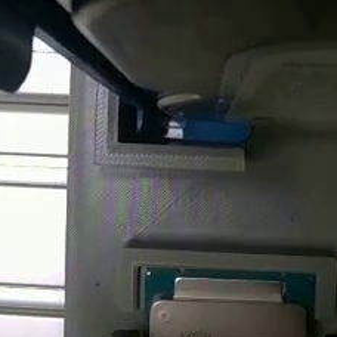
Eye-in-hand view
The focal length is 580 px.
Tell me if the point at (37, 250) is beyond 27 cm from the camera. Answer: No.
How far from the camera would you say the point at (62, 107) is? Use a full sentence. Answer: The distance between the lens and the point at (62, 107) is 17.2 cm.
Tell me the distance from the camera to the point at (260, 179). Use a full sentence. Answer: Seen from the camera, the point at (260, 179) lies at a depth of 16.3 cm.
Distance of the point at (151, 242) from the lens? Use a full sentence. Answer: The camera is separated from the point at (151, 242) by 16.5 cm.
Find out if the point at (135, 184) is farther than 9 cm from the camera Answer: Yes.
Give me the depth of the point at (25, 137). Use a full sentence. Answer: The point at (25, 137) appears at a camera distance of 17.4 cm.
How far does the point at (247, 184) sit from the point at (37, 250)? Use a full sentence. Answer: The straight-line distance between the point at (37, 250) and the point at (247, 184) is 6.6 cm.
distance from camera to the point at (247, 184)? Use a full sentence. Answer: The range from the camera to the point at (247, 184) is 16.3 cm.
